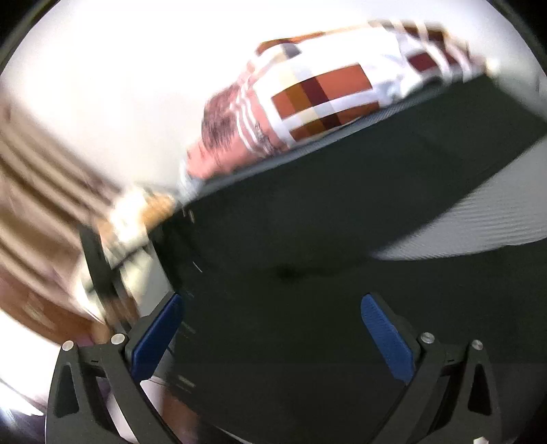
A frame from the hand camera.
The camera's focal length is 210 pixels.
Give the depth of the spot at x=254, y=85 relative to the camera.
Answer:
The photo places the spot at x=254, y=85 at a depth of 32.1 cm.
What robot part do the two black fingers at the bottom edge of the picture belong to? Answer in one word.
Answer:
Gripper
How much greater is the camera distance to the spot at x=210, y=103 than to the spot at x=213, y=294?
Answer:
The depth of the spot at x=210, y=103 exceeds that of the spot at x=213, y=294 by 15.0 cm.
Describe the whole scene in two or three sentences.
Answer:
A large piece of dark cloth, which looks like a garment, is spread out over a pale grey surface. Behind it is a fabric item with a red, brown and white pattern, and the background on the left is blurry. Two black gripper fingers reach in from the bottom of the view.
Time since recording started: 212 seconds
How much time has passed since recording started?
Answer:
212 seconds
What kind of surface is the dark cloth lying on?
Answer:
It is lying on a pale grey surface that looks like a bed or sofa.
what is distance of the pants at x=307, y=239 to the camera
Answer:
The pants at x=307, y=239 sit 24.6 cm from the camera.
